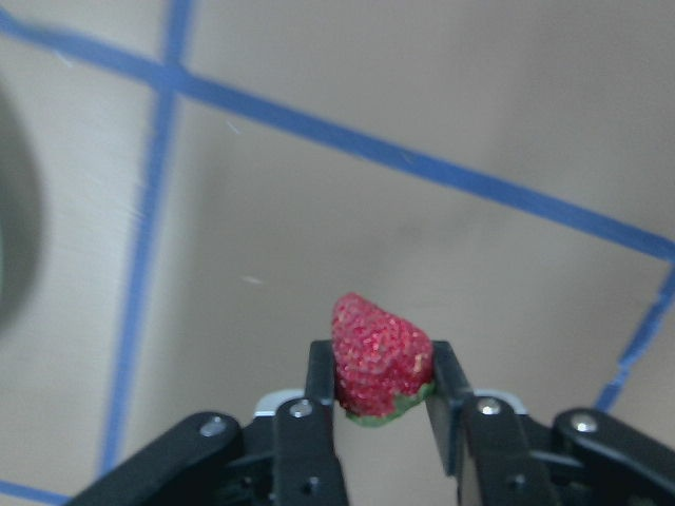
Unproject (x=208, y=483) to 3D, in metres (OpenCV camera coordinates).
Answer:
(-0.028, 0.047, 0.099)

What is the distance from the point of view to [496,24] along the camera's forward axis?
18.4 centimetres

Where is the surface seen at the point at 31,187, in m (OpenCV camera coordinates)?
(-0.132, -0.027, 0.206)

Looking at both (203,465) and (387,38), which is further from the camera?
(387,38)

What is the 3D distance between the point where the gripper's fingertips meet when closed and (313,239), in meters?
0.072

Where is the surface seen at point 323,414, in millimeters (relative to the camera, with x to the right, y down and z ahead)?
(-5, 37, 113)

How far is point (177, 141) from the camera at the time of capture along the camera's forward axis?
201 mm

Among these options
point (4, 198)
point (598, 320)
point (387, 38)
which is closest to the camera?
point (387, 38)

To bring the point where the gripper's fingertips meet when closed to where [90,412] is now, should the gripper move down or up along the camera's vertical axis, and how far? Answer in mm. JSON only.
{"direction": "down", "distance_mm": 42}

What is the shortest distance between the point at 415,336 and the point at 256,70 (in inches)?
4.69

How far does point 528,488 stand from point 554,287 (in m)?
0.159

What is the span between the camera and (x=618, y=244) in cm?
21.7

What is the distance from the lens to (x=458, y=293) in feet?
0.727

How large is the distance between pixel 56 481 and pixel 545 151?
29.0 cm

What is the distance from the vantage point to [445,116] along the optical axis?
19.5 cm

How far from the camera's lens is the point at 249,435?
0.359ft

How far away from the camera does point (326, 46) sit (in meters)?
0.185

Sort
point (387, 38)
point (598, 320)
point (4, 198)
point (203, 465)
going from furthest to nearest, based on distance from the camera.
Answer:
point (598, 320)
point (4, 198)
point (387, 38)
point (203, 465)

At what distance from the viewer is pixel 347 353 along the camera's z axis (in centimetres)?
13.9

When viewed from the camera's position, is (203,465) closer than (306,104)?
Yes

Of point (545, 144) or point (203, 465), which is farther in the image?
point (545, 144)

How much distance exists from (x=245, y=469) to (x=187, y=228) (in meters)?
0.132

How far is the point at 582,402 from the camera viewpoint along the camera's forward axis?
0.806ft

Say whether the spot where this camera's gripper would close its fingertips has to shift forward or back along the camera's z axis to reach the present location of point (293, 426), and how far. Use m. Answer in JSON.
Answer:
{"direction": "back", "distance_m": 0.054}

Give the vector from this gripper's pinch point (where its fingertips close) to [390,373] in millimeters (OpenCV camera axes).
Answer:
(1, -5, -25)

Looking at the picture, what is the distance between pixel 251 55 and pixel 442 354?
131mm
